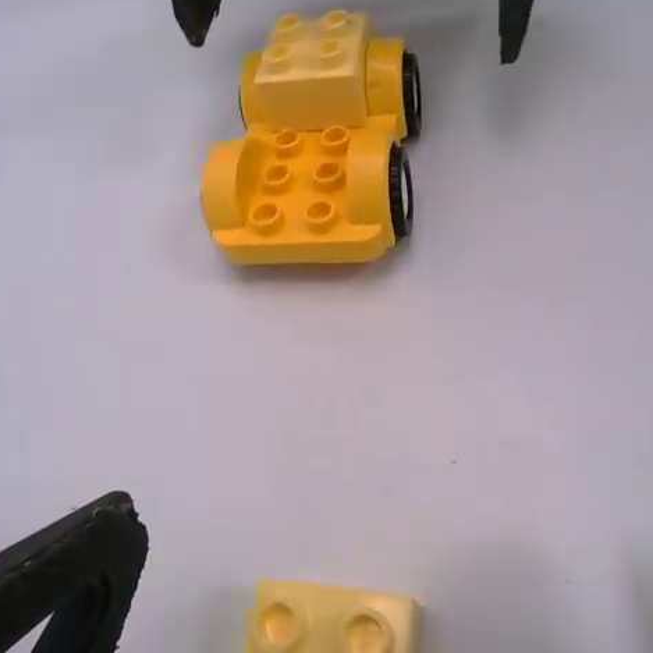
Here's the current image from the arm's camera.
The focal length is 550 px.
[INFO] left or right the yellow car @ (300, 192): left
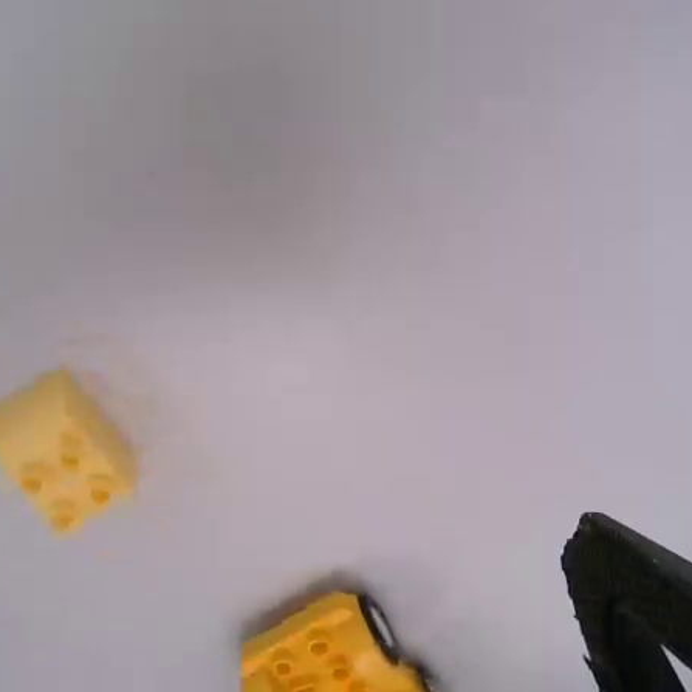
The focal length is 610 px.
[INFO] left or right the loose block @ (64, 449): left
